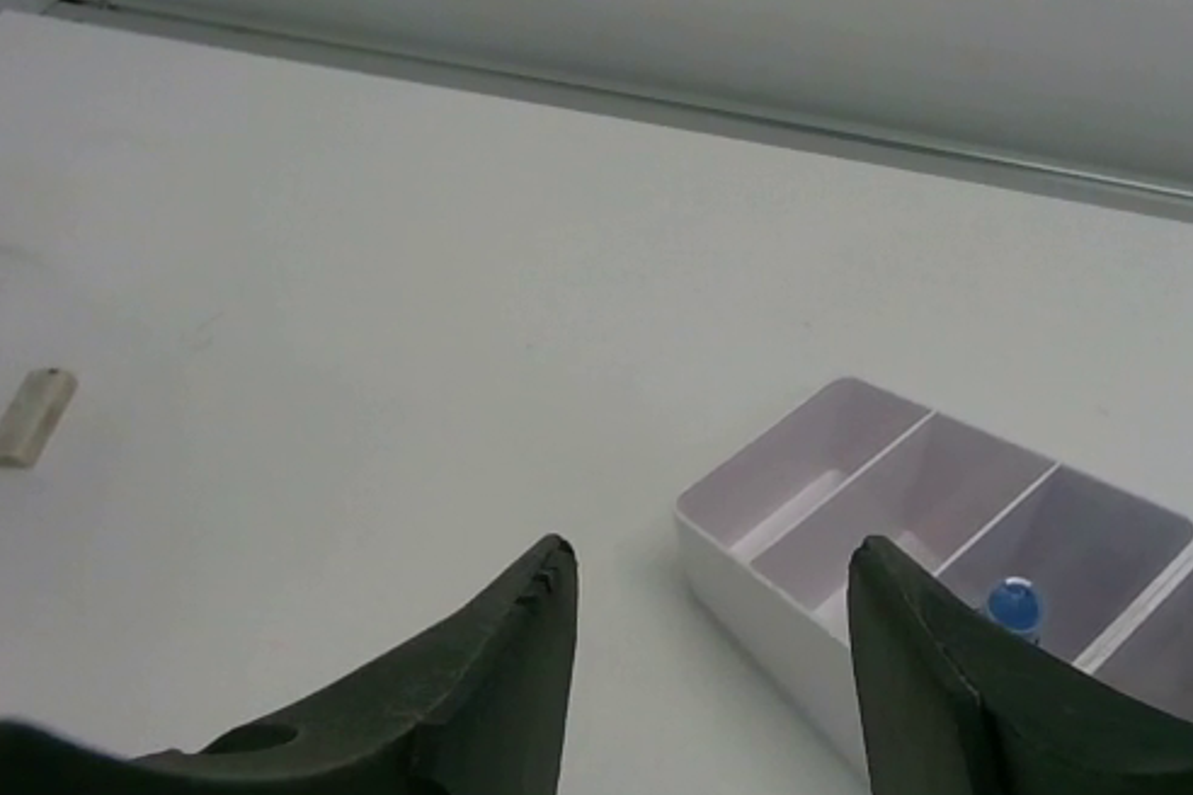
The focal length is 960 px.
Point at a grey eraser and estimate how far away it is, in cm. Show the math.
Location: (30, 418)
Edge pixels: (3, 466), (59, 369)
Apparent size = √((59 - 3)² + (466 - 369)²) = 112 px
Real size ≈ 5.5 cm
Distance = focal length × real size / apparent size = 960 × 5.5 / 112 = 47.1 cm
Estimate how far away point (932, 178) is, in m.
0.550
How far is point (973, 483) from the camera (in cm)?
34.7
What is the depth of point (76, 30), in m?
0.690
